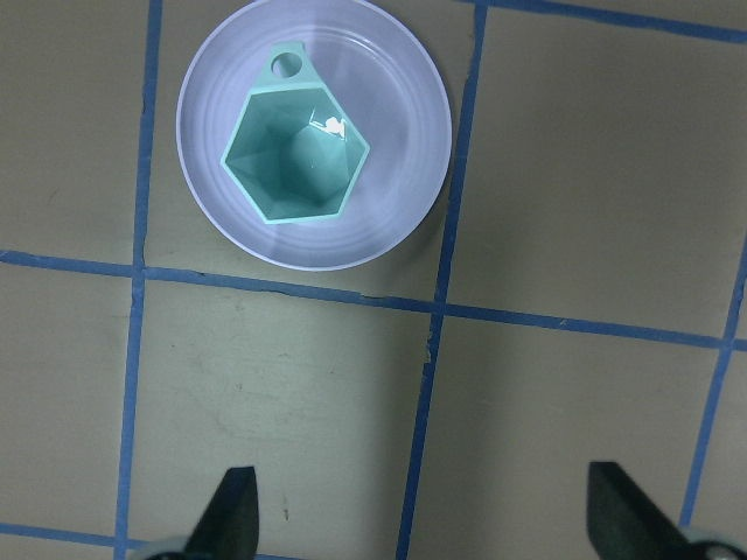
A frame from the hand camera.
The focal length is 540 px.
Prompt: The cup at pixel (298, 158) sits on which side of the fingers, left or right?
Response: left

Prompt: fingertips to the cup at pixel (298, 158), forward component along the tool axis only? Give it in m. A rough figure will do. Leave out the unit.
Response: 0.27

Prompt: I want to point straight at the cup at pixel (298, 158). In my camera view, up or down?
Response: up

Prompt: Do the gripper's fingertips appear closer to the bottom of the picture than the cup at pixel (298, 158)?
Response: yes

